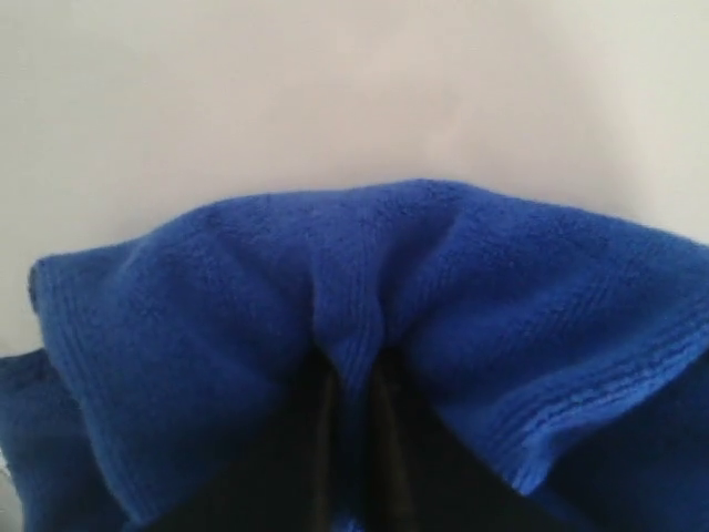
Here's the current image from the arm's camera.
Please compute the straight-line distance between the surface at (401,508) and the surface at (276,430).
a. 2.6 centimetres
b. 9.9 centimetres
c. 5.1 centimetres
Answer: a.
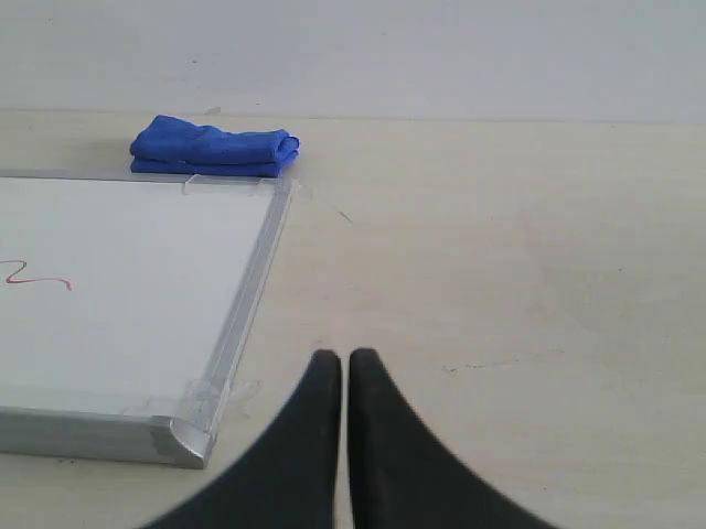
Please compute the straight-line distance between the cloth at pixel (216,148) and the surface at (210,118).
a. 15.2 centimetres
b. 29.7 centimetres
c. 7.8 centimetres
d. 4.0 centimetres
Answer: a.
